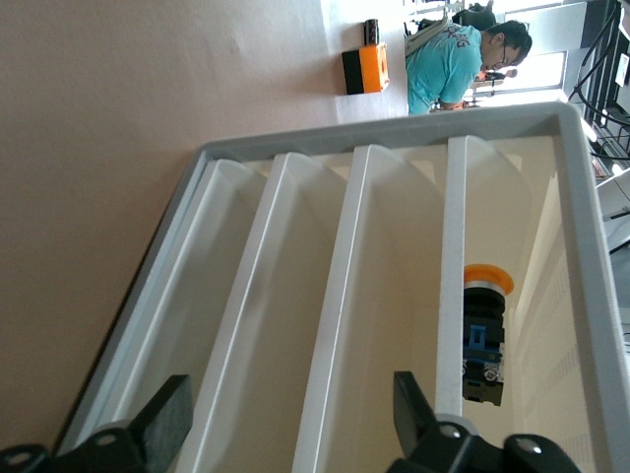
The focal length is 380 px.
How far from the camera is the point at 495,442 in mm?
403

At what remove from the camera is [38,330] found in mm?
217

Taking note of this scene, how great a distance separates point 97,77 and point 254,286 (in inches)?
6.68

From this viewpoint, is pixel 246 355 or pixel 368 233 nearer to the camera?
pixel 246 355

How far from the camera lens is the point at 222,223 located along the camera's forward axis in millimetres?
330

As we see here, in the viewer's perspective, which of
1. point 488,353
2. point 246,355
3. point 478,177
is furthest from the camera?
point 478,177

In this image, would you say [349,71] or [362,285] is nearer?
[362,285]

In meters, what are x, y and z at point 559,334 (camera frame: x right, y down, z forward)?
(0.154, 0.060, 0.242)

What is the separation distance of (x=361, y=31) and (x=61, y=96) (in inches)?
28.22

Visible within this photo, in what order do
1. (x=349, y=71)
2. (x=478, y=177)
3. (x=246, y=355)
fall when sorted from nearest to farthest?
(x=246, y=355)
(x=478, y=177)
(x=349, y=71)

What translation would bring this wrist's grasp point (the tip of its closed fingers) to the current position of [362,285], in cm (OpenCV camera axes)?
(4.1, -3.2, 9.7)

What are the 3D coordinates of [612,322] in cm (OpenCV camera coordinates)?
(13.3, 3.7, 17.1)

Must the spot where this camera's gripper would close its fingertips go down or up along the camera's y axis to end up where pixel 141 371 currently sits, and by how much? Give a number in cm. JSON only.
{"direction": "down", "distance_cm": 2.5}

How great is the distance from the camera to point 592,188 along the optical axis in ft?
0.67

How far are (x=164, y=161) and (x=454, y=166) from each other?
0.22 metres

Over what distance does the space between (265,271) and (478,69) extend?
1.86 metres

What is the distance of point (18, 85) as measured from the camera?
204 mm

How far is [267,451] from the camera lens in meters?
0.25

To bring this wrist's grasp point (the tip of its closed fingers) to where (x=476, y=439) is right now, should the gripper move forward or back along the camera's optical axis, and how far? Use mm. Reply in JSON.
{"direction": "back", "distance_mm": 58}

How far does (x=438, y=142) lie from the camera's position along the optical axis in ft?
0.88

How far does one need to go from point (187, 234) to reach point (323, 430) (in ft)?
0.58

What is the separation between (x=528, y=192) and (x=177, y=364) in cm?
28.8

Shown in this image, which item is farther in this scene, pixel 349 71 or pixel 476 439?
pixel 349 71

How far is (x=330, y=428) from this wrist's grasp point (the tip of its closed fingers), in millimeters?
57

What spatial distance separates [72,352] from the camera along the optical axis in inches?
9.28

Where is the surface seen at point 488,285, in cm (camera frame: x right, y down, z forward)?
(10.8, 2.8, 24.0)

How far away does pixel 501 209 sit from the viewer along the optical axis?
0.955ft
